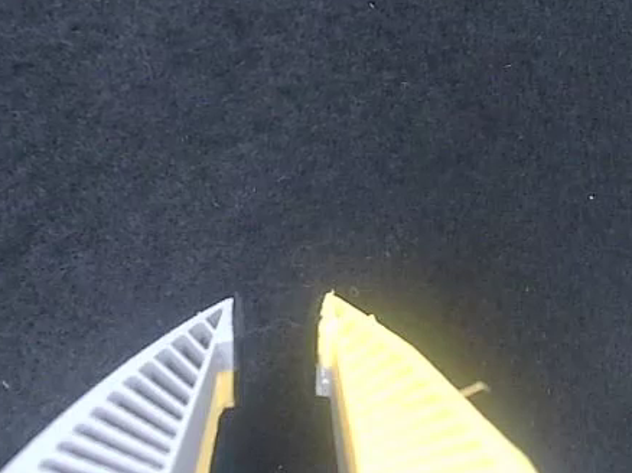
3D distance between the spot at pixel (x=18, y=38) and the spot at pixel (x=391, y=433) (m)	0.135
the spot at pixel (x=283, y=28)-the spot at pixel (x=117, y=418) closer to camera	spot at pixel (x=117, y=418)
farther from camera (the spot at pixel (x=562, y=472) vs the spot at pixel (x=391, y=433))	spot at pixel (x=562, y=472)
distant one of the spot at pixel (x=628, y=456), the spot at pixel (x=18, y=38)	spot at pixel (x=628, y=456)
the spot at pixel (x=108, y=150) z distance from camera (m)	0.168
